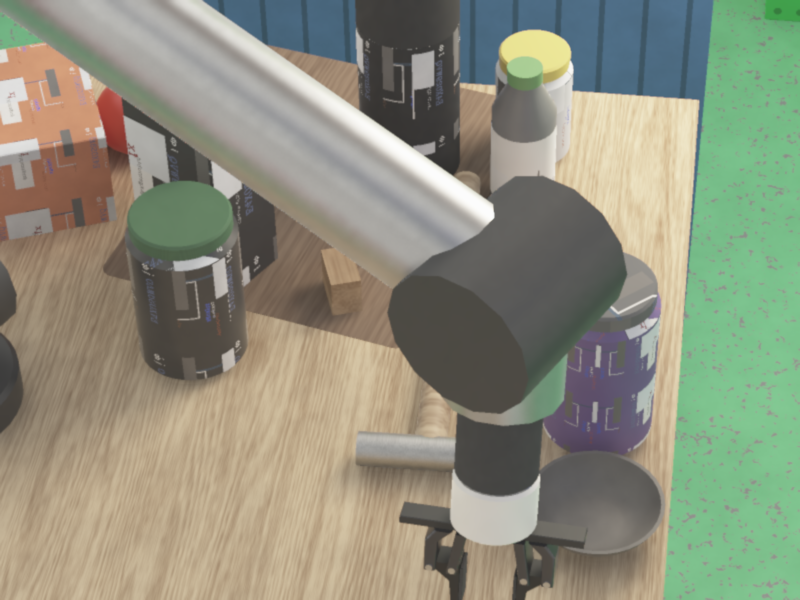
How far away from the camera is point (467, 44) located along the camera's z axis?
2.474m

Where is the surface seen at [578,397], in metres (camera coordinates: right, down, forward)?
(0.134, 0.073, 1.681)

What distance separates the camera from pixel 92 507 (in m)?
1.702

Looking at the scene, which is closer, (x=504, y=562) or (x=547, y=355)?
(x=547, y=355)

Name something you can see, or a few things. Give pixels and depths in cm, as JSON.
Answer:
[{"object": "bowl", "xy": [601, 500], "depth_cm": 169.2}]

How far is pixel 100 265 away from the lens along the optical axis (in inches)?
74.85

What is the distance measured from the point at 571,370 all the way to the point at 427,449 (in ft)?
0.423

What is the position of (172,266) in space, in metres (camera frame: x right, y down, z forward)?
(-0.174, -0.026, 1.710)

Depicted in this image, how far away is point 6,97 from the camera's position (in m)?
1.921

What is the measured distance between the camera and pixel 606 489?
1.697 m

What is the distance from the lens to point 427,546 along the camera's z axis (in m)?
1.448

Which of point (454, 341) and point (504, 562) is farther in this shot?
point (504, 562)

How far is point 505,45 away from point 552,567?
633mm

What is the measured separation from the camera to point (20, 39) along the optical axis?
3.437 meters

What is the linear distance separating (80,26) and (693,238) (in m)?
1.828

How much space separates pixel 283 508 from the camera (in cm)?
169.7

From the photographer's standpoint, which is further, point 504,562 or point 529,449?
point 504,562

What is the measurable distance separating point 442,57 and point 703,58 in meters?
0.641
